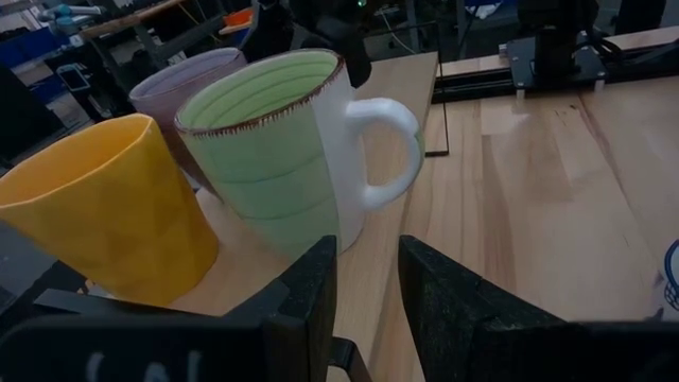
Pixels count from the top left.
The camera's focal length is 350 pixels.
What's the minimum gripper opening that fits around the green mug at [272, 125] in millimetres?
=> 108
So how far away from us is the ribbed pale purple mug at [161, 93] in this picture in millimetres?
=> 216
